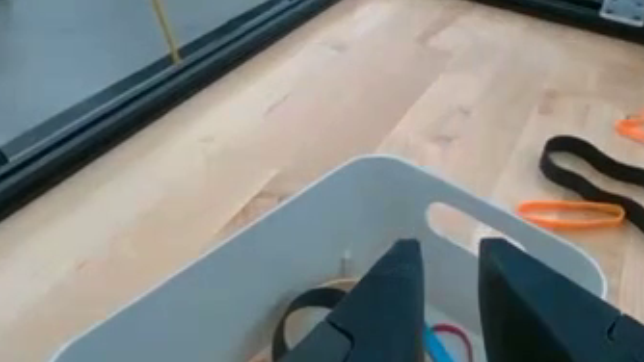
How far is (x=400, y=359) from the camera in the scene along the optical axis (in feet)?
0.215

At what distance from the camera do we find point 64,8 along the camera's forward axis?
2676 mm

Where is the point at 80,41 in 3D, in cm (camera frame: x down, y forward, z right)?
(-53.2, 244.3, -90.7)

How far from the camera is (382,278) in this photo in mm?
88

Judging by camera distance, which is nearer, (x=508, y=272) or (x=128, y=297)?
(x=508, y=272)

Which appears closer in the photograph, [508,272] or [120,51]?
[508,272]

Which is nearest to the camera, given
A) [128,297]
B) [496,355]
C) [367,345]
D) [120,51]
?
[367,345]

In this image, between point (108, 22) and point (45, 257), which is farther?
point (108, 22)

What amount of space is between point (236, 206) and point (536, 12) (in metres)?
0.477

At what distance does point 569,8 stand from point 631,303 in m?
0.445

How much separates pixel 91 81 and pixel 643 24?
1.927 metres

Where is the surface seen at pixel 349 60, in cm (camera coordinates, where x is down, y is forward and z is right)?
(-11.4, 58.4, 2.8)

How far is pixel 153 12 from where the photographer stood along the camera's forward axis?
2.699m

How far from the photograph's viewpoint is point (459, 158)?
0.464 metres

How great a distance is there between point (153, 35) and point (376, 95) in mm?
2158

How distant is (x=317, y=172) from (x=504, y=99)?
0.207m

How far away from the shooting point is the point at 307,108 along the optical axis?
50.8cm

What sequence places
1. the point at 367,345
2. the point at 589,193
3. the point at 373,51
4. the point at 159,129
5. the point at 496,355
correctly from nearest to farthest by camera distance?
the point at 367,345
the point at 496,355
the point at 589,193
the point at 159,129
the point at 373,51

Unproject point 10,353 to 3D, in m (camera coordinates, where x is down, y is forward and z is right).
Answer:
(0.081, 0.315, -0.145)

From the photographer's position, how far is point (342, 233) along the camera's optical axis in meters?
0.332

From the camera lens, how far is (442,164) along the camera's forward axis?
456 millimetres

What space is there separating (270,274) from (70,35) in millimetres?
2435

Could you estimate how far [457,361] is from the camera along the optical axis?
316mm
